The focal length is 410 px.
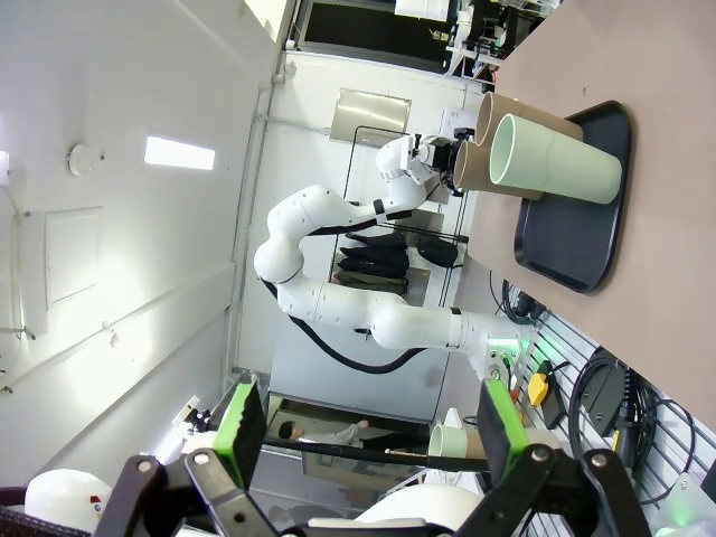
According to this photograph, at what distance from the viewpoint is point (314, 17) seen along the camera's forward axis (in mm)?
4295

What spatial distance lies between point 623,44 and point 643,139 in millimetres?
163

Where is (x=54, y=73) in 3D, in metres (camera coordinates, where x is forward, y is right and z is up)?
(1.240, -1.347, 0.915)

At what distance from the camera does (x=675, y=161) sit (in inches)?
12.56

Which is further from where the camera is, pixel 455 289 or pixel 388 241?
pixel 455 289

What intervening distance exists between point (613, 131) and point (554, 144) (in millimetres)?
123

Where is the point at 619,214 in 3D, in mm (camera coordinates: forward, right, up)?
(412, 308, 81)

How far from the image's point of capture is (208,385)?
423.4 cm

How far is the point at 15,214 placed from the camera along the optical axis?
1229mm

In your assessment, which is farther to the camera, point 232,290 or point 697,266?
point 232,290

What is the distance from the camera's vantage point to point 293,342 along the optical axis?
4.41 metres

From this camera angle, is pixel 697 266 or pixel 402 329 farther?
pixel 402 329

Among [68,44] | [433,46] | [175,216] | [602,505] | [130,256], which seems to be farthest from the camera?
[433,46]

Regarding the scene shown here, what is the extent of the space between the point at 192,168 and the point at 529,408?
2.94 m

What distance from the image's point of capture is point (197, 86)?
265.1 cm

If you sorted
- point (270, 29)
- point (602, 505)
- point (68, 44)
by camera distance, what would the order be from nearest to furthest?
point (602, 505) < point (68, 44) < point (270, 29)

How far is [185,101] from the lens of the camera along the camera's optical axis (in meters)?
2.53

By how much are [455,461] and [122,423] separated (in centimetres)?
260.6

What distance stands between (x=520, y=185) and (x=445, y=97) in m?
4.34

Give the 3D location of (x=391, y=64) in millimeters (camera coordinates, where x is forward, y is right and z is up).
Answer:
(4226, 348, 2517)

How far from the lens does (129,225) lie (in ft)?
7.16

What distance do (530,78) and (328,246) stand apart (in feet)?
12.69

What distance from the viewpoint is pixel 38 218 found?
1.39 meters
